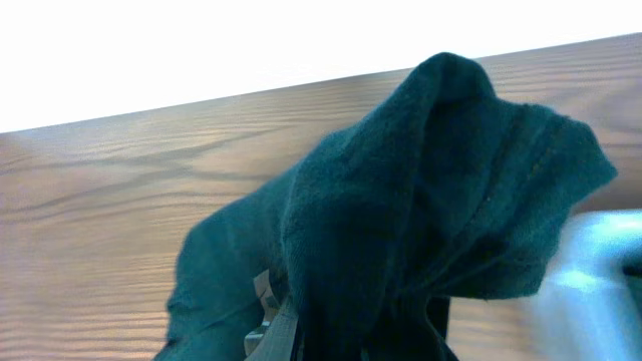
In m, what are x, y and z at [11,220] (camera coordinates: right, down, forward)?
(-0.408, 0.051, 0.422)

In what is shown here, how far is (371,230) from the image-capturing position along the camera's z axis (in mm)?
83

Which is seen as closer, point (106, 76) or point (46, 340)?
point (46, 340)

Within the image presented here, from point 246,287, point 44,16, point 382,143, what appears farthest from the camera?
point 44,16

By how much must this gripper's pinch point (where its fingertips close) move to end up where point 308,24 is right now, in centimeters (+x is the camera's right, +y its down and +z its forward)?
(-1.5, -19.8, 24.5)

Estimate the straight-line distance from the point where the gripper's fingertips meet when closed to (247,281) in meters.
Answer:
0.08

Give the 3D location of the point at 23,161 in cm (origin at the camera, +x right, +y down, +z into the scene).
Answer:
(-42.9, -2.8, 46.1)

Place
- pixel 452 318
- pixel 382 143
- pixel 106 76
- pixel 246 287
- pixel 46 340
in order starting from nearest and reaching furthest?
pixel 382 143
pixel 246 287
pixel 452 318
pixel 46 340
pixel 106 76

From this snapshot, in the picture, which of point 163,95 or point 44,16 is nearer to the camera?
point 44,16

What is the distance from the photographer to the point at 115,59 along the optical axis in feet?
1.22

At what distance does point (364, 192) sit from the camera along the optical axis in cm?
8.7

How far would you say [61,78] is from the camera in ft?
1.30

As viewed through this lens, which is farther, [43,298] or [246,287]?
[43,298]

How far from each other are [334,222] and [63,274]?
43.2 centimetres

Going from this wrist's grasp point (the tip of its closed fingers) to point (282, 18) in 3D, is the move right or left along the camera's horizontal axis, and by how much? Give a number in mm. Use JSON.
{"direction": "left", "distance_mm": 41}

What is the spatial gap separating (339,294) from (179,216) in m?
0.34

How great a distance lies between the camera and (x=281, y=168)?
37.7 cm

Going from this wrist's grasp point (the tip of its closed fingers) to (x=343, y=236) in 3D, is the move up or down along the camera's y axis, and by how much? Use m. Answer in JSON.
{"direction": "up", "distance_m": 0.020}

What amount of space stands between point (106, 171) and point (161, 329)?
0.23 metres

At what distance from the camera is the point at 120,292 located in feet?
1.15

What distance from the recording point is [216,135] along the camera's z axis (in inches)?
16.31

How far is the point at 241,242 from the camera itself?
16.8cm

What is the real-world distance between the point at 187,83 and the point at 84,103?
0.16 metres

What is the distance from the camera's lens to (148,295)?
344 mm

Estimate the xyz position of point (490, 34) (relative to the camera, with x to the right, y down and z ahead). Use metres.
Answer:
(0.184, -0.163, 0.357)

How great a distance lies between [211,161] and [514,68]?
14.71 inches

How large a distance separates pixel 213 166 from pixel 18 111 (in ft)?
1.01
